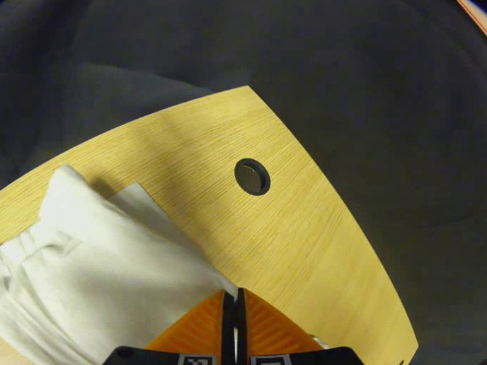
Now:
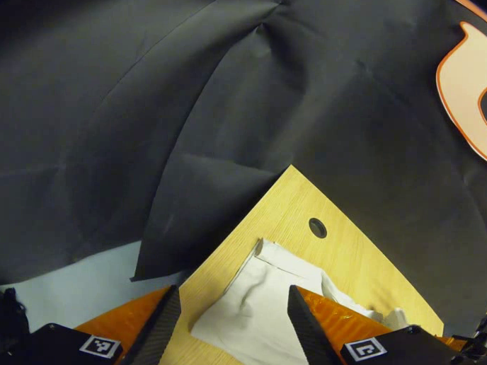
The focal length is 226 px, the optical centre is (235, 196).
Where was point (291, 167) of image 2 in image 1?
[244, 88]
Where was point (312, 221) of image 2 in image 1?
[246, 164]
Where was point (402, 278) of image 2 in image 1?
[388, 284]
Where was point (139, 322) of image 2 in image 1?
on the gripper
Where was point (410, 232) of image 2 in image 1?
[418, 220]
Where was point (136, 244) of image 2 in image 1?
hidden
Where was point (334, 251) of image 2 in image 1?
[274, 220]
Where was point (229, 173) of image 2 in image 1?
[149, 89]
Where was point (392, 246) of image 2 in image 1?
[385, 235]
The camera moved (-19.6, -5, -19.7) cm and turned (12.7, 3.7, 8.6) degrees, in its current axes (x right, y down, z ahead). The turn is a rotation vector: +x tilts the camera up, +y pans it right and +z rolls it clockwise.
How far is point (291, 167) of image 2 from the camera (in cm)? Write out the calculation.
In image 1: (244, 88)
Lens distortion: too large to triangulate
Depth by eye: about 63.0 cm
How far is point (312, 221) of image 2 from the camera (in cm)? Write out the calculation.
In image 1: (246, 164)
Lens distortion: too large to triangulate
Depth by eye: about 52.3 cm
